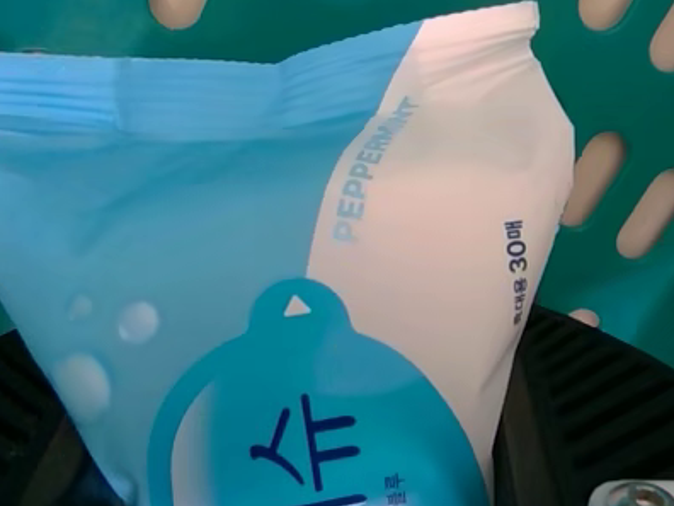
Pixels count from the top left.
### dist the spot at (382, 356) to the spot at (162, 2)? (Unit: centimeters) Number only.
7.9

### Distance of the spot at (135, 394) from the lens? (Unit: centimeters) Number only.
8.6

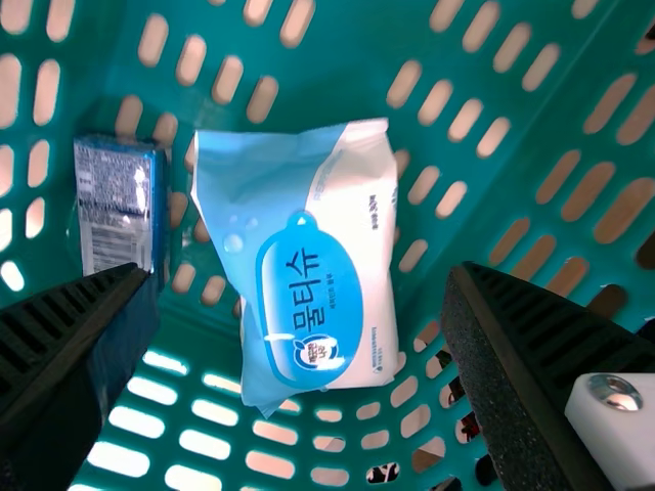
### dist the spot at (562, 80) to the spot at (399, 105)? (Unit: centimeters) Number only.
7.8

### Distance of the spot at (423, 405) from the lens? (Unit: centimeters) Number only.
20.4

